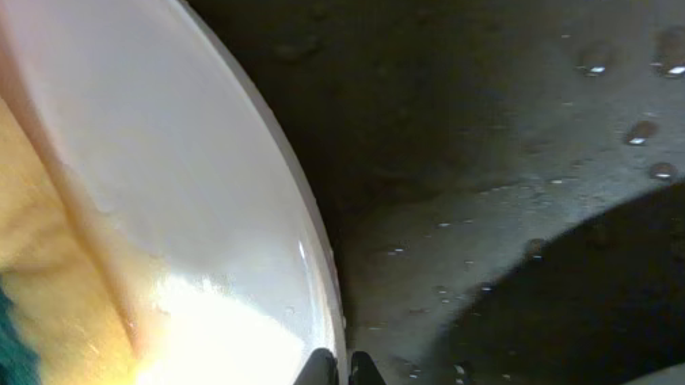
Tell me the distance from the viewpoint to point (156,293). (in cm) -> about 11.6 cm
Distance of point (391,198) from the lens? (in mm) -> about 87 mm
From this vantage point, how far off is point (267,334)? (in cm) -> about 10.8 cm
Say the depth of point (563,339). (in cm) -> about 8.6 cm
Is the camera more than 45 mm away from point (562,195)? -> yes
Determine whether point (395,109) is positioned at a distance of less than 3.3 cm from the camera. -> no
